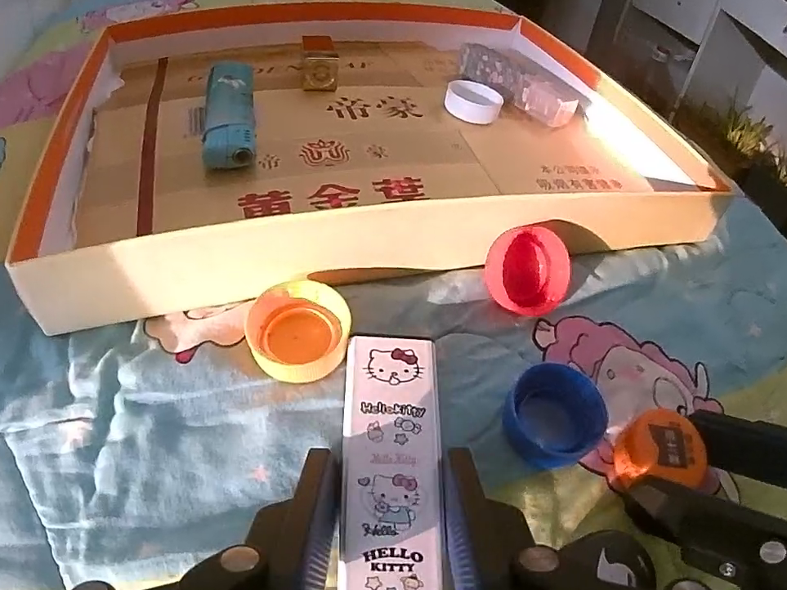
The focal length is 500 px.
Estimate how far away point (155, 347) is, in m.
0.139
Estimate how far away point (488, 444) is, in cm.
13.7
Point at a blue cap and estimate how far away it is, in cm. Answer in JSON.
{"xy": [553, 417], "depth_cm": 14.1}
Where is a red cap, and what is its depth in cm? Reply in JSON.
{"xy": [526, 270], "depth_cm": 16.9}
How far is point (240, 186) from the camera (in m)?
0.189
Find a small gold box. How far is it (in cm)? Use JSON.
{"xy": [317, 48], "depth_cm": 24.1}
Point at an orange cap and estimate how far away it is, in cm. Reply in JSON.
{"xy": [663, 443], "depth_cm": 13.0}
